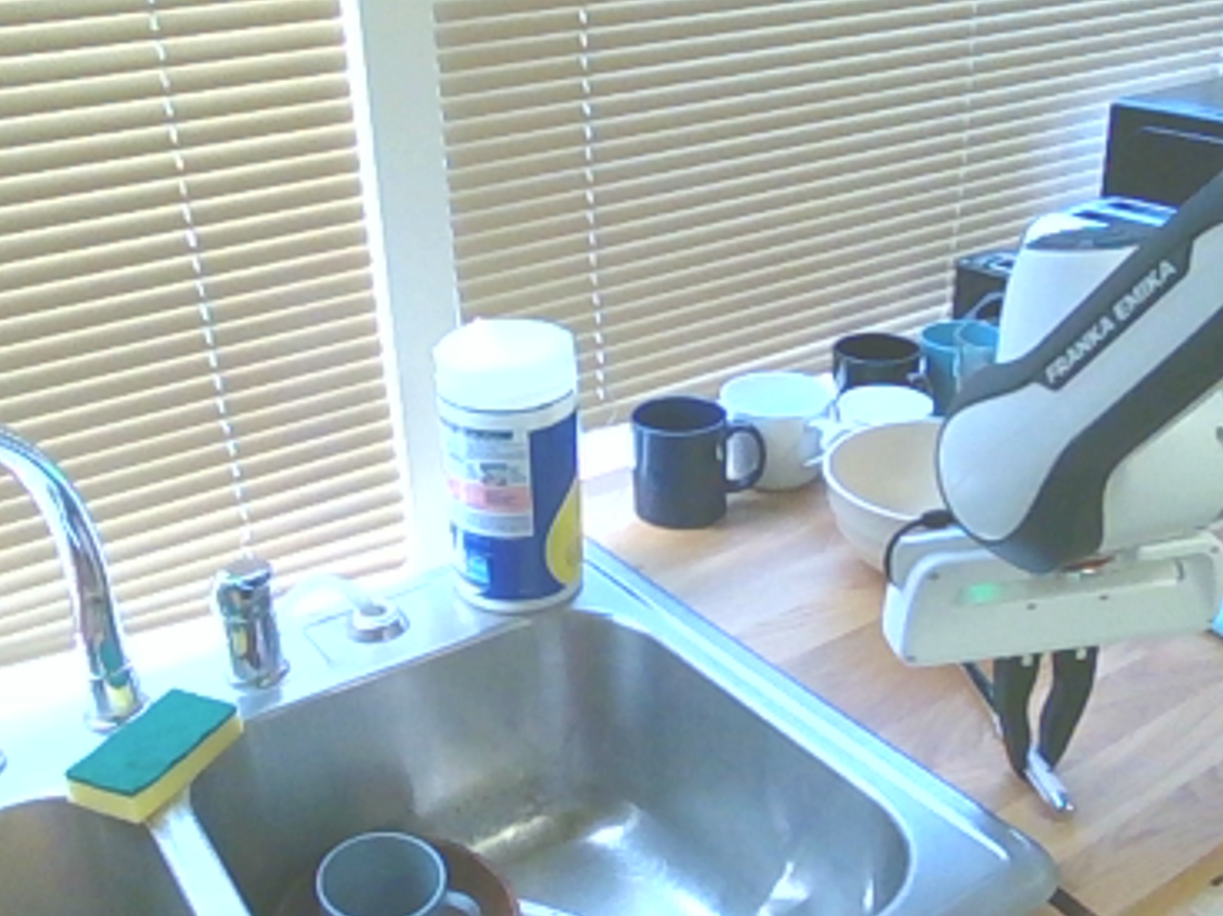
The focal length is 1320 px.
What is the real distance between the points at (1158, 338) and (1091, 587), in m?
0.295
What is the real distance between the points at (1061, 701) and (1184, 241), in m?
0.395
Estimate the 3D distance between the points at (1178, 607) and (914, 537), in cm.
16.6
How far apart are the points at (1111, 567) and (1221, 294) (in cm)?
31.5
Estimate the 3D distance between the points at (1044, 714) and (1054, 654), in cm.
4.9
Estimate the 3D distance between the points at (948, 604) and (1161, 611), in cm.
13.0
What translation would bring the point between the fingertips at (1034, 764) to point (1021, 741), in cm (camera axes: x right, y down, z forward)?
-1.7, -2.0, -2.3
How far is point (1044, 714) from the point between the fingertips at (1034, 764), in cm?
3.7
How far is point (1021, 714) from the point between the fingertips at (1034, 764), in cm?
5.4
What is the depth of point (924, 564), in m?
0.752
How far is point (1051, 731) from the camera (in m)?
0.819
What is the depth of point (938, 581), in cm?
75.5
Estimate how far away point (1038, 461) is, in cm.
58.0
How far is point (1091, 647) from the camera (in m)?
0.793
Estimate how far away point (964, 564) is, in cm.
75.3
